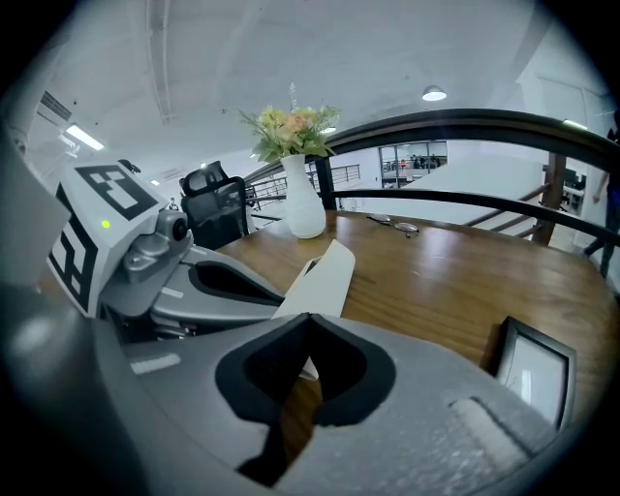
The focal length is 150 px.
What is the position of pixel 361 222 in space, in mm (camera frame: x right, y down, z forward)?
(139, -57, 394)

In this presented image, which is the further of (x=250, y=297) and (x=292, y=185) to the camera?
(x=292, y=185)

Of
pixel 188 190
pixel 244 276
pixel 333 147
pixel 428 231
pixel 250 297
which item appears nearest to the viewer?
pixel 250 297

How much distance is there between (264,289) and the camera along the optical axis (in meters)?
0.123

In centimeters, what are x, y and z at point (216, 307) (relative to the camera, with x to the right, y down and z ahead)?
(-6.2, 4.2, 8.1)

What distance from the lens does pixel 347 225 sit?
39.4 cm

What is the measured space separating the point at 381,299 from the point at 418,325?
53 mm

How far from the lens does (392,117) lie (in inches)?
12.16

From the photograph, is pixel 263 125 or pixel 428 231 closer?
pixel 263 125

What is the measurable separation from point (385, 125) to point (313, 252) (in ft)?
1.379

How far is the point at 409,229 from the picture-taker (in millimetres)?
290

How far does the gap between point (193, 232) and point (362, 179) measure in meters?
6.097

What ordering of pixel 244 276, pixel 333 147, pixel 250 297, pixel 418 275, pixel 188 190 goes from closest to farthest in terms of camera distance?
pixel 250 297
pixel 244 276
pixel 418 275
pixel 333 147
pixel 188 190

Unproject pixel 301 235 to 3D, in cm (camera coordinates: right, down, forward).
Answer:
(-2.5, -1.7, 36.2)

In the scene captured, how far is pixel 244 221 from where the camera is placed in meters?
0.877

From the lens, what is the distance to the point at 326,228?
40.5 cm

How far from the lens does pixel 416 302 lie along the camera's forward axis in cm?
14.5

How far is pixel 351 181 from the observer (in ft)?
18.428

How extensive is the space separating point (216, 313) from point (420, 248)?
0.303 metres

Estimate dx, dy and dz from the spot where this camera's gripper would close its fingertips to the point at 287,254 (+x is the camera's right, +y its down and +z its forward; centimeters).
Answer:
(-4.8, -2.8, 21.3)

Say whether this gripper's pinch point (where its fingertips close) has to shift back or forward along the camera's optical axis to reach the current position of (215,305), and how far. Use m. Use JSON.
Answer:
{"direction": "back", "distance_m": 0.025}

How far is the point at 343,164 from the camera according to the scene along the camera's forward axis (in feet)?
18.048

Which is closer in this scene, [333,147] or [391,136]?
[391,136]

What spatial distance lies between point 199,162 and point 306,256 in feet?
13.744

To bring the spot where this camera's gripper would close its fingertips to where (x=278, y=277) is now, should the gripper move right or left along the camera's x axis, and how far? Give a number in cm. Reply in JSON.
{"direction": "left", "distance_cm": 5.2}

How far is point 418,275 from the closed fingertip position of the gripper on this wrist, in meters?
0.175

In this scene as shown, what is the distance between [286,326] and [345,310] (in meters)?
0.103
